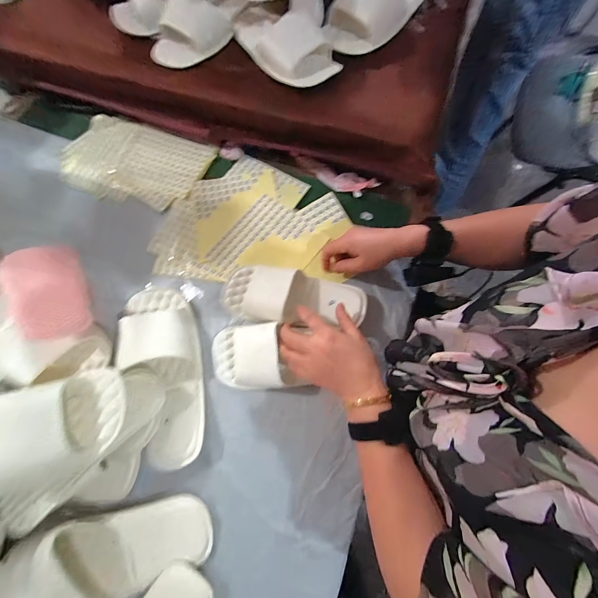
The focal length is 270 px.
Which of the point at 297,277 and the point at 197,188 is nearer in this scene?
the point at 297,277

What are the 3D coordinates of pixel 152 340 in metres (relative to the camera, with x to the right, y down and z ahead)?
(-0.222, 0.063, 0.412)

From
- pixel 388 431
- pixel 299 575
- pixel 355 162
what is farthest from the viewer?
pixel 355 162

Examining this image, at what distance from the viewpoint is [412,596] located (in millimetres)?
248

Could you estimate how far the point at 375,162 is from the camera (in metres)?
0.460

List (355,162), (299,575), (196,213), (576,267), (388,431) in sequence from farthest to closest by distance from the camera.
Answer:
(196,213) > (355,162) > (299,575) > (388,431) > (576,267)

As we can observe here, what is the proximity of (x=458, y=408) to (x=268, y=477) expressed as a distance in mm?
273

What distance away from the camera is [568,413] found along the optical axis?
194 millimetres

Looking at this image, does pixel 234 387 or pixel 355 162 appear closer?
pixel 234 387

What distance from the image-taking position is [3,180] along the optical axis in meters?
0.559

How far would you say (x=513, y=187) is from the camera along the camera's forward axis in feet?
4.002

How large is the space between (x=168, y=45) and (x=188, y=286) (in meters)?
0.418

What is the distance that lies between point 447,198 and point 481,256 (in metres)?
0.760

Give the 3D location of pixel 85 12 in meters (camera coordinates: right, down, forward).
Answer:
(-0.412, -0.553, 0.527)

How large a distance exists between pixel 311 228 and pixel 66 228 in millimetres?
472

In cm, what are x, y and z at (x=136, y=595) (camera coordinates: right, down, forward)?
(-20.5, 37.5, 34.5)

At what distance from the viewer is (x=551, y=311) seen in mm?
228

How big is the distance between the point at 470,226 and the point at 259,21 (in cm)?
51.0

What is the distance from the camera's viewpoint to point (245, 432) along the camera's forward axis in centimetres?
40.3

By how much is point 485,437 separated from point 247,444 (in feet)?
0.996

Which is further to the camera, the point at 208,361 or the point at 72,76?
the point at 72,76

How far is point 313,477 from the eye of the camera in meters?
0.384

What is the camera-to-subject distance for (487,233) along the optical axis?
1.260 ft
